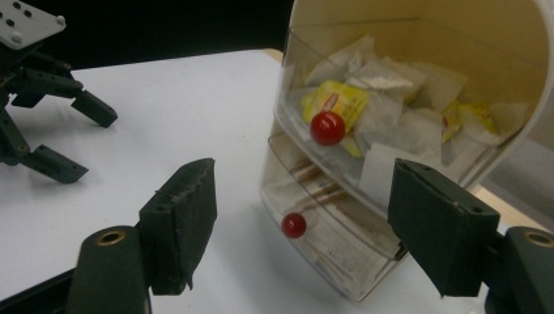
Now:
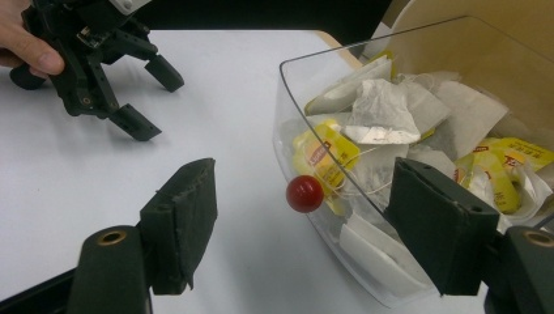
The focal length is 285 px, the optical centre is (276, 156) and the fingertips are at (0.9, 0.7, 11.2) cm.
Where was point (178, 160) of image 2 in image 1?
[112, 197]
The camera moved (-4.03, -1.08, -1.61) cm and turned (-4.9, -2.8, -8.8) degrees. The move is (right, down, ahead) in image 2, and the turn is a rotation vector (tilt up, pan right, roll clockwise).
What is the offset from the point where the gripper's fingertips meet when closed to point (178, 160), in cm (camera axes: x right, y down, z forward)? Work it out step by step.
Same point in image 1: (112, 197)
Lens distortion: small
Corrected for the turn = (112, 197) rotated by (4.9, 2.8, 8.8) degrees = (128, 148)
Shift in x = 128 - 178 = -50 px
Pixels from centre = 128 - 276 = -148 px
Depth = (focal length · move right - pixels from centre · move ahead) / shift = (285 · (-4.03) - (-148) · (-1.61)) / (-50) = (-1148.55 - 238.28) / (-50) = -1386.83 / (-50) = 27.7 cm
Right of the camera = (x - centre x) · depth / focal length = (178 - 276) · 27.7 / 285 = -9.5 cm
Down from the camera = (y - centre y) · depth / focal length = (160 - 156) · 27.7 / 285 = 0.4 cm
From the fingertips = (right, down, depth) - fingertips = (-9.5, 0.4, 27.7) - (0.9, 0.7, 11.2) = (-10.4, -0.3, 16.5) cm
If I closed now, would that point be between the fingertips? no
